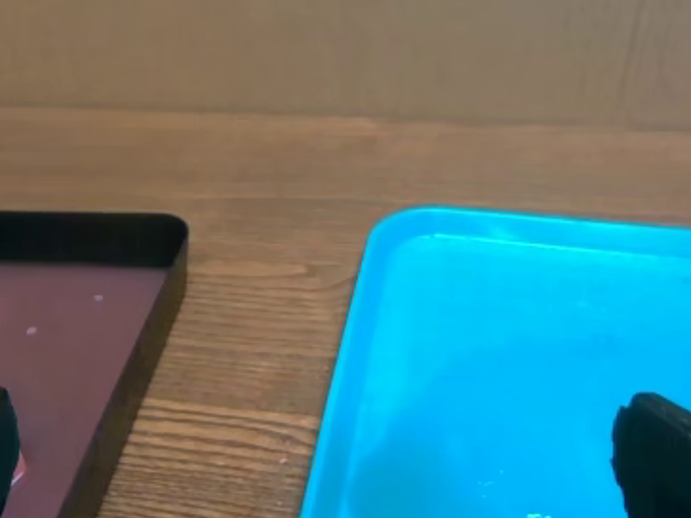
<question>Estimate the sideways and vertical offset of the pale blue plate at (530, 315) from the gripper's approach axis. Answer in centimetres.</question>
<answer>12.2 to the right / 14.3 down</answer>
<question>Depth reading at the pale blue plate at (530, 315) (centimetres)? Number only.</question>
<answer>35.6</answer>
